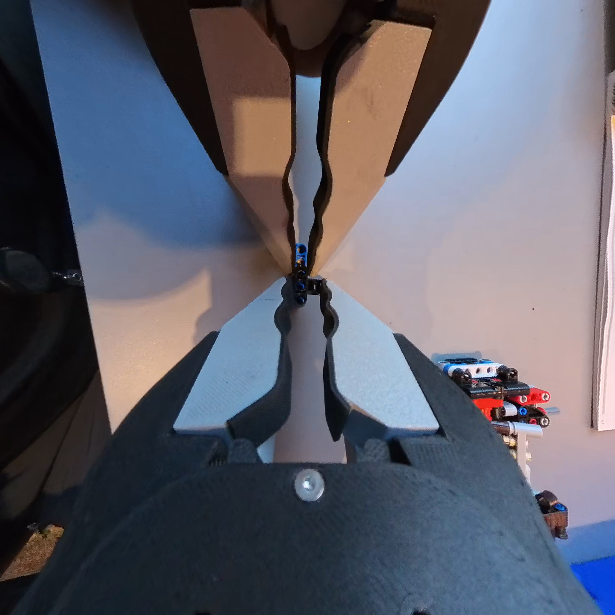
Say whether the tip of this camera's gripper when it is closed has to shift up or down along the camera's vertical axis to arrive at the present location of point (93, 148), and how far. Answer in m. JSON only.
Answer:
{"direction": "up", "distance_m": 0.077}

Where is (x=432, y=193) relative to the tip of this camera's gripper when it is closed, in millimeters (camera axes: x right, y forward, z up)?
(86, 25, 65)

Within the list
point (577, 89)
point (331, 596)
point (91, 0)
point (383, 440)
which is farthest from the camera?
point (577, 89)

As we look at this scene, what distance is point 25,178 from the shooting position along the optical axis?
0.636ft

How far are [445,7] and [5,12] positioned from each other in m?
0.374

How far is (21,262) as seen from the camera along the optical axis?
171mm

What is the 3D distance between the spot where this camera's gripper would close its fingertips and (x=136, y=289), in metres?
0.101

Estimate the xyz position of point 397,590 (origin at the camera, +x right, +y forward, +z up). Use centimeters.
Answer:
(1.3, 3.8, -4.2)

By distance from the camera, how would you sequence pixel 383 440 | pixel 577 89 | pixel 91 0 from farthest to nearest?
pixel 577 89
pixel 91 0
pixel 383 440

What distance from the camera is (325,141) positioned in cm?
8.8

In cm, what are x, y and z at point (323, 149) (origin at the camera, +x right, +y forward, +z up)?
(0.6, 9.0, 5.5)

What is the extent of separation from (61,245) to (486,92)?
33.6 cm

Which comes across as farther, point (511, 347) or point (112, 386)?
point (511, 347)

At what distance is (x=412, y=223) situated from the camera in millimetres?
177

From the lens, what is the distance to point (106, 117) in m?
0.147

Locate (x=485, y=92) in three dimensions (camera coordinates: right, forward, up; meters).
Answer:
(0.125, 0.181, 0.151)

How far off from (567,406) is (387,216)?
0.203 meters

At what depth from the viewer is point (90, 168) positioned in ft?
0.483

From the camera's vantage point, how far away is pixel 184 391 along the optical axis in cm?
7.3

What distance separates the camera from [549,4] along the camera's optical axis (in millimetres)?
185

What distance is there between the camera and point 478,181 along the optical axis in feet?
0.598

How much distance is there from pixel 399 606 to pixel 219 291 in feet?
0.492

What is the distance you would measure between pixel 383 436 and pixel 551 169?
245 mm

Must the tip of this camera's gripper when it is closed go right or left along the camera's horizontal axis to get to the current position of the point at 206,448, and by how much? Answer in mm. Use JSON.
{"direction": "left", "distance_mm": 23}

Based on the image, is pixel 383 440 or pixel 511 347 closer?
pixel 383 440

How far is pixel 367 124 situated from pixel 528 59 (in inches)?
8.08
